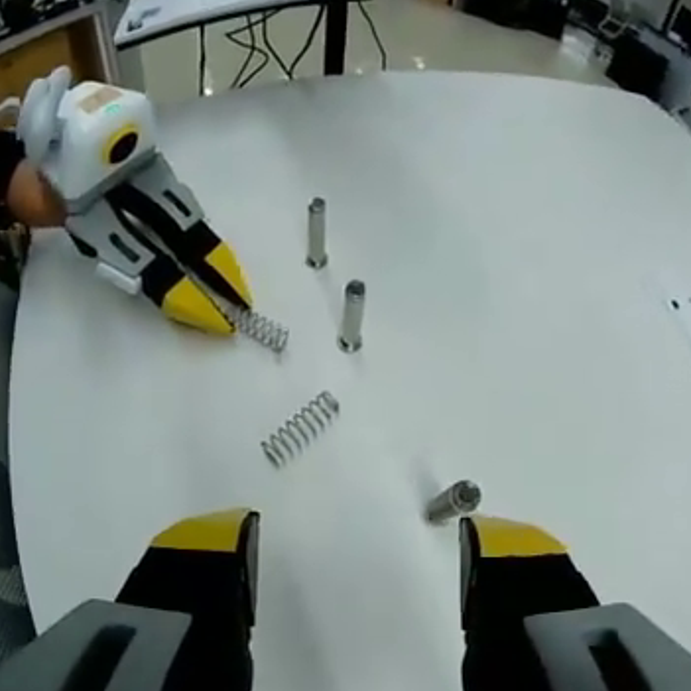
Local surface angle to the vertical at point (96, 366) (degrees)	90
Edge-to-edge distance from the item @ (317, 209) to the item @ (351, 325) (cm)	6.5
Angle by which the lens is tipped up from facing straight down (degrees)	31
